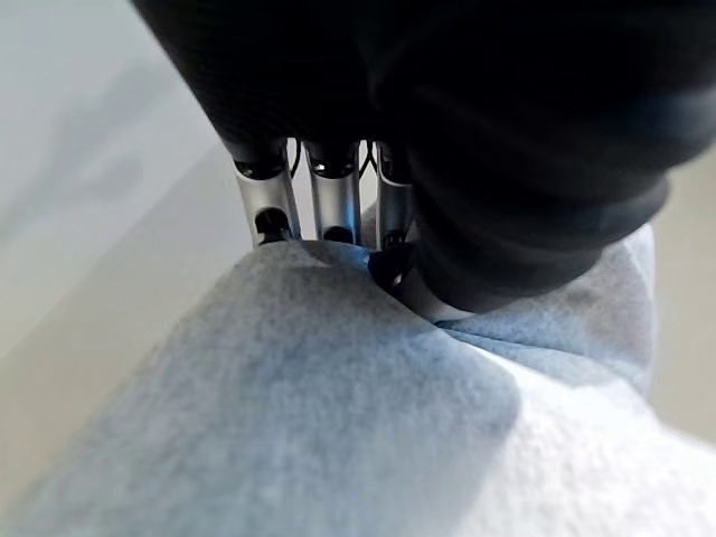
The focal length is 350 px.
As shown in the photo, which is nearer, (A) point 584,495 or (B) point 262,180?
(A) point 584,495

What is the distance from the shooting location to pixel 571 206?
63 millimetres

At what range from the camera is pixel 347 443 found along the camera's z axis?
8.0cm

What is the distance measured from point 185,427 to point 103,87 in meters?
0.436

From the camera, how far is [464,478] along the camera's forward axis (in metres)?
0.080

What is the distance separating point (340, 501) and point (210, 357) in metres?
0.047

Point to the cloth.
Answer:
(336, 413)

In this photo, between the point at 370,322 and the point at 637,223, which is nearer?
the point at 637,223

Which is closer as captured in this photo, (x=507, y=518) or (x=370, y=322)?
(x=507, y=518)

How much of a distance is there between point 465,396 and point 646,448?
0.164 feet

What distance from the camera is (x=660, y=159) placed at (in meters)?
0.054

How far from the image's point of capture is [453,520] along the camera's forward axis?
7.5cm

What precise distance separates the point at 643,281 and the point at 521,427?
73 millimetres

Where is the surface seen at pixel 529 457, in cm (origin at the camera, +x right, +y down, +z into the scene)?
(4.0, 4.1, 8.5)

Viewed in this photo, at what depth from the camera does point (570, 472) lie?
0.084 metres

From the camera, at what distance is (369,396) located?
88mm

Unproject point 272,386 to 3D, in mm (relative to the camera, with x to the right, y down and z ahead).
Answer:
(-23, 24, 86)

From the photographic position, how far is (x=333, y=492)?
2.90 inches
